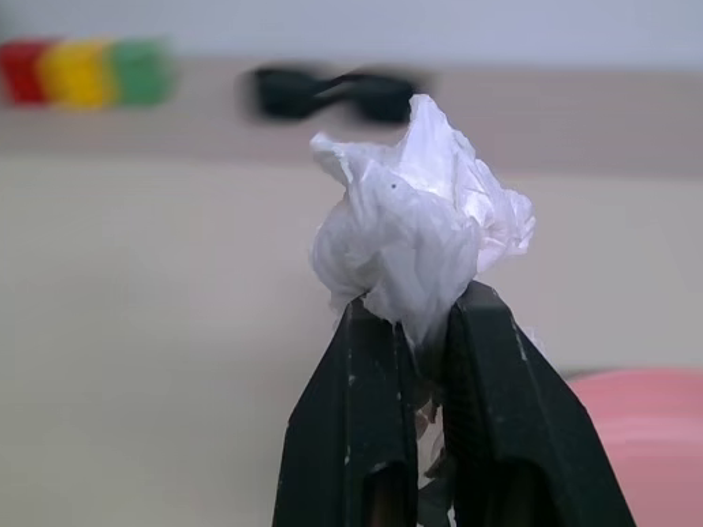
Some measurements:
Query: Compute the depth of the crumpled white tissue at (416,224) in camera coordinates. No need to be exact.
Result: Somewhere near 8 cm.
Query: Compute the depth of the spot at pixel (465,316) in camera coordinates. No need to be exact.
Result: Somewhere near 7 cm.
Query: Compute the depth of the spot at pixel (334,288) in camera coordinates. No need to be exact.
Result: Somewhere near 9 cm.
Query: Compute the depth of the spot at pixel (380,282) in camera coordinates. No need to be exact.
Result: Somewhere near 8 cm.
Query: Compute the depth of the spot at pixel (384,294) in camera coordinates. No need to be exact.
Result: Somewhere near 8 cm.
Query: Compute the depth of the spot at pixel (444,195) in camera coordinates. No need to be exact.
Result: Somewhere near 9 cm.
